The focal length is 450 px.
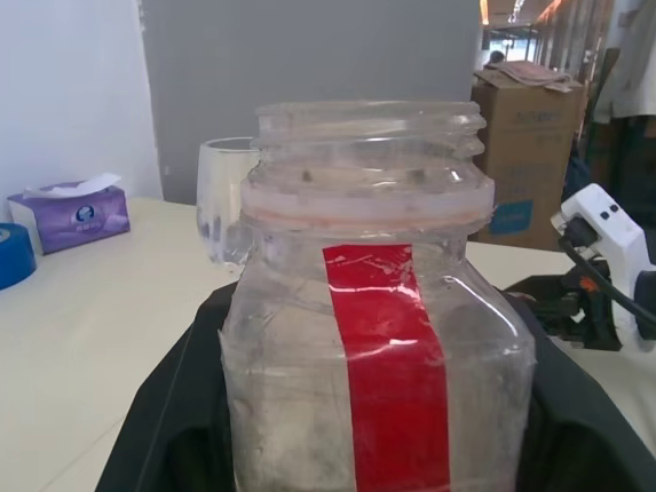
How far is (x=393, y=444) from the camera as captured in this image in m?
0.06

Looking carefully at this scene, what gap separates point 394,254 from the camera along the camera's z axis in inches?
2.61

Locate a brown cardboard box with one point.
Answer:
(524, 144)

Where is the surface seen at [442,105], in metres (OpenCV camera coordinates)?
(0.017, -0.020, 0.066)

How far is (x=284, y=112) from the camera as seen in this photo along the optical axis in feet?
0.21

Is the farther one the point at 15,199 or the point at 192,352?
the point at 15,199

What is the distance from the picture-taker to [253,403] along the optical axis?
6.1 centimetres

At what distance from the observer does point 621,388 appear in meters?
0.30

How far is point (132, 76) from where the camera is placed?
743mm

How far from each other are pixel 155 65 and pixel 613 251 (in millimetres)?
742

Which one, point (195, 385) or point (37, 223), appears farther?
point (37, 223)

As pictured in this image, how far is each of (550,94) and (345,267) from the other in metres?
1.27

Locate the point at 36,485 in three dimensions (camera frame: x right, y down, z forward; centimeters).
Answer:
(-16.4, 13.5, 24.5)

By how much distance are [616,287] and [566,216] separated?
0.167 ft

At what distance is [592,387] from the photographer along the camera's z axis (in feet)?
0.22

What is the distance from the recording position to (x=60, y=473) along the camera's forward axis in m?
0.25

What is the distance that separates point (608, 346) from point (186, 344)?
0.999ft

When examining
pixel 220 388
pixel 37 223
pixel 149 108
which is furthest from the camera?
pixel 149 108
